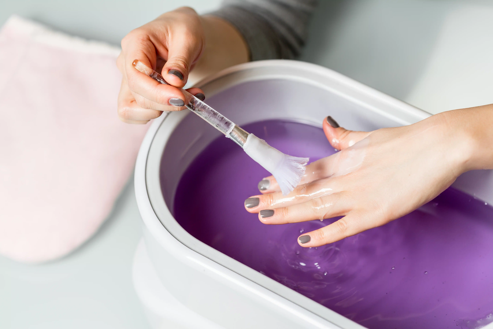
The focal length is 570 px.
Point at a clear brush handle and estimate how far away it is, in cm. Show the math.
Position in the image: (198, 106)
Edges: (134, 60), (245, 140)
Size in the image = √((245 − 134)² + (140 − 60)²) = 137 px
True size ≈ 10.4 cm
Distance = focal length × true size ÷ size in the image = 570 × 10.4 ÷ 137 = 43.3 cm
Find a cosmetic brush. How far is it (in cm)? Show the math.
Position in the image: (243, 138)
Edges: (133, 61), (299, 179)
Size in the image = √((299 − 133)² + (179 − 61)²) = 204 px
True size ≈ 15.4 cm
Distance = focal length × true size ÷ size in the image = 570 × 15.4 ÷ 204 = 43.0 cm
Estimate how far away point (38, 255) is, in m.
0.606
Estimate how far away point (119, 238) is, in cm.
64.3
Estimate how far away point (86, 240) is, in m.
0.628
